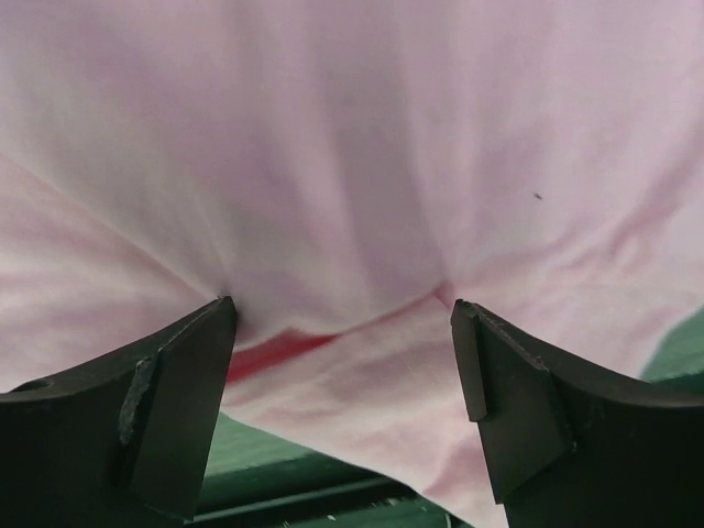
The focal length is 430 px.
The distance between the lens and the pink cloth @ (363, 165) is 14.5 cm.
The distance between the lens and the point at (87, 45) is 12.4 cm.
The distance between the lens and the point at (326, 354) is 17.2 cm.
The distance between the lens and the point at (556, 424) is 8.0 cm.
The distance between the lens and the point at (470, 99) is 14.0 cm.
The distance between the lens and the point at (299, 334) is 16.7 cm.
